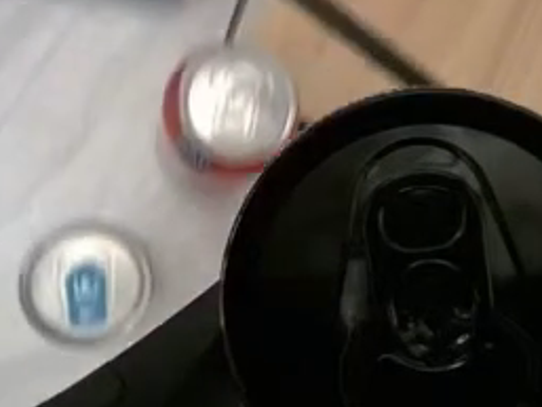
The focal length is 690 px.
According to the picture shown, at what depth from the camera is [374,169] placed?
93mm

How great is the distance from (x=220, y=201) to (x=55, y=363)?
137 mm

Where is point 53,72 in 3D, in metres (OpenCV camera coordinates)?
(-0.131, -0.080, 0.427)

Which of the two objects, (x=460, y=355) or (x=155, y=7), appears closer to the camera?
(x=460, y=355)

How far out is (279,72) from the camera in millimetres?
325

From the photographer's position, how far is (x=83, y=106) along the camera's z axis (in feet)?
1.410

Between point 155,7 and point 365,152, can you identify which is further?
point 155,7

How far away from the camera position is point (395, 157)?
9.2 centimetres

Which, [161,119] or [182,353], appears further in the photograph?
[161,119]

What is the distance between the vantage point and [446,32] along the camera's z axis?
0.425m

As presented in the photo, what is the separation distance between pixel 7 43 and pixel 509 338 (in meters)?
0.401

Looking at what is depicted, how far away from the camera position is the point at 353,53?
0.413m

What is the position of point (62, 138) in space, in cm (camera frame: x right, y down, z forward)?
(-12.5, -4.0, 42.6)

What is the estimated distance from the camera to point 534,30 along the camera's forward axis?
1.432 feet

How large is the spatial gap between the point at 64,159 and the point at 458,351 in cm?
37.2

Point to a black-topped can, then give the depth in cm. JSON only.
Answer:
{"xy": [435, 298], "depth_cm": 8.8}

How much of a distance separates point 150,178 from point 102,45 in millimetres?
88

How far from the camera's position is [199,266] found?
437 mm
